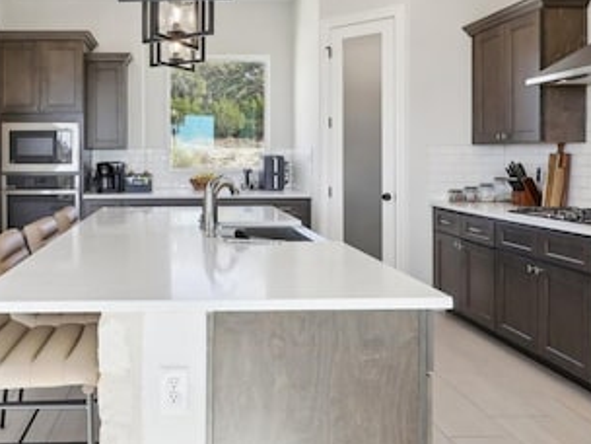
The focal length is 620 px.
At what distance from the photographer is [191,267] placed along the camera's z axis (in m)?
2.04

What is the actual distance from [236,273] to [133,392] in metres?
0.50

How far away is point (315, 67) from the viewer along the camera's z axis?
5655 millimetres

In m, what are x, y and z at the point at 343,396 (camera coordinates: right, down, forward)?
(0.11, 0.45, 1.75)

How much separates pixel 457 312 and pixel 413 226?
0.71m

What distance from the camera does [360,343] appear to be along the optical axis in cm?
175

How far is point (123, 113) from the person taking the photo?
19.6ft

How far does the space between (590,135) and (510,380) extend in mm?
1696

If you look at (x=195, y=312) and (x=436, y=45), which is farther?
(x=436, y=45)

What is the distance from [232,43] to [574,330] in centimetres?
429

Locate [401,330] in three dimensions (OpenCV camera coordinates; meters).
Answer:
(0.26, 0.28, 1.77)

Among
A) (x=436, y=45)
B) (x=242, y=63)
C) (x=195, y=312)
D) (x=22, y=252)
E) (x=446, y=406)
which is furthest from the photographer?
(x=242, y=63)

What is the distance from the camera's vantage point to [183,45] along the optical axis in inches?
119

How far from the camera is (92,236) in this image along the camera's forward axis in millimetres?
2761

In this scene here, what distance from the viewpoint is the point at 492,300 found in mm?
4392

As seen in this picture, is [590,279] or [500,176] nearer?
[590,279]

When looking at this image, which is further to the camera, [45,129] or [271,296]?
[45,129]

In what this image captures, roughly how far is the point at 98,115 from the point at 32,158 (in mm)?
797

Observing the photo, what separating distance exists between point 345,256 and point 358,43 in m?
3.48

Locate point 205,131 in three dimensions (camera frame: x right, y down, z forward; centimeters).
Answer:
(-97, -97, 652)

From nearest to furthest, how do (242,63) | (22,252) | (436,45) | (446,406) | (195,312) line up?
(195,312), (22,252), (446,406), (436,45), (242,63)

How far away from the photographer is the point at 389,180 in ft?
17.4

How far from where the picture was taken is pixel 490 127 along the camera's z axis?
4855mm
